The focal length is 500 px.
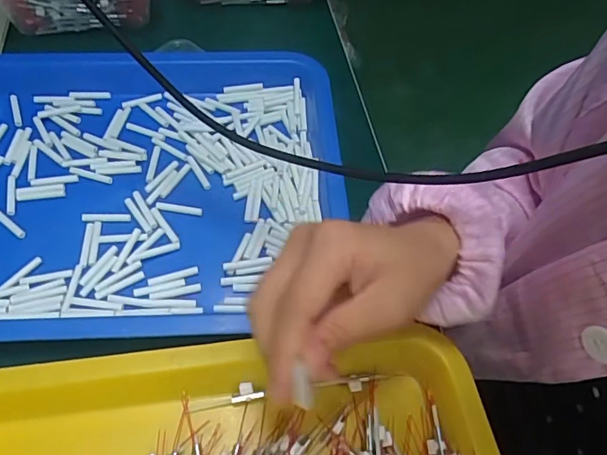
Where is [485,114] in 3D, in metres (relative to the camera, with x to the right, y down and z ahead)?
(0.594, -0.373, 1.658)

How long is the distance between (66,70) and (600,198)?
41.9 cm

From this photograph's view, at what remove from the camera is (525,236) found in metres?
0.314

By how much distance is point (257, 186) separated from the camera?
0.400 metres

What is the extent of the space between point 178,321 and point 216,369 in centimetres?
3.9

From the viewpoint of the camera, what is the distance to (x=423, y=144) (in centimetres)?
150.8

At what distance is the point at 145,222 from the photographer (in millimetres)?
375

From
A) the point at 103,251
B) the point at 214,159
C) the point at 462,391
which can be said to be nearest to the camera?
the point at 462,391

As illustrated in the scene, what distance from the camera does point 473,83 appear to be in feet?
5.503

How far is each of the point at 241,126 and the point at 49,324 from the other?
225 millimetres

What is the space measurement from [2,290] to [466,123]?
1513mm

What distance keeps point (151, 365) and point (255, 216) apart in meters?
0.140

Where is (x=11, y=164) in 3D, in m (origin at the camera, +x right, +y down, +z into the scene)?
(-0.242, -0.053, 0.397)

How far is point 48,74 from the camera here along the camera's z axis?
430 mm

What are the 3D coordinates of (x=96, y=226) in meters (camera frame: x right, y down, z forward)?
(-0.159, -0.001, 0.372)

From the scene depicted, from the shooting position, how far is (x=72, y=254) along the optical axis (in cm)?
35.7

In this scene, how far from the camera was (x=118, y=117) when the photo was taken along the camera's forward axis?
429mm

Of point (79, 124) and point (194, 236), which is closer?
point (194, 236)

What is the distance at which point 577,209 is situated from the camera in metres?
0.275

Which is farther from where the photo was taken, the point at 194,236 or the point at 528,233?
the point at 194,236

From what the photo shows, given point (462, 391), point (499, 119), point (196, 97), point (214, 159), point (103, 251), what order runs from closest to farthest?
1. point (462, 391)
2. point (103, 251)
3. point (214, 159)
4. point (196, 97)
5. point (499, 119)

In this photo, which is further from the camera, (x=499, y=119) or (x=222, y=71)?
(x=499, y=119)

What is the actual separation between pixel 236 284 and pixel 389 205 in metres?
0.123
